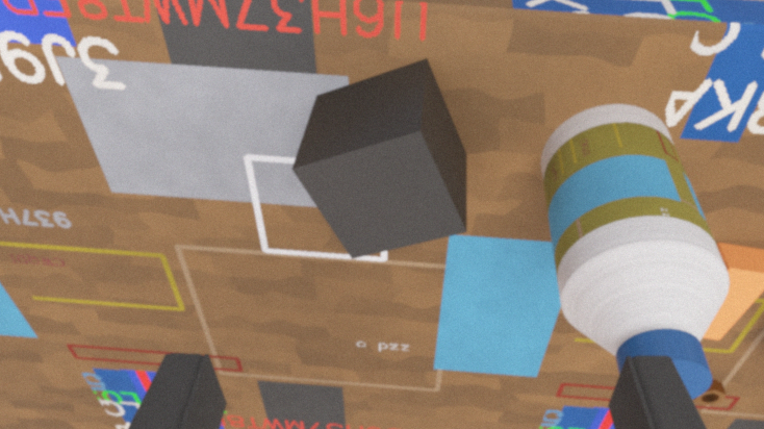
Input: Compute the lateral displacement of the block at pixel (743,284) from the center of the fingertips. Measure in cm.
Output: right 18.3
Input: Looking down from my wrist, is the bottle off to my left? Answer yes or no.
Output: No.
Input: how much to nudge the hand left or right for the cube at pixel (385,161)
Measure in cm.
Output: left 1.3
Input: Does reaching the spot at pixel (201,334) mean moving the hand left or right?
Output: left
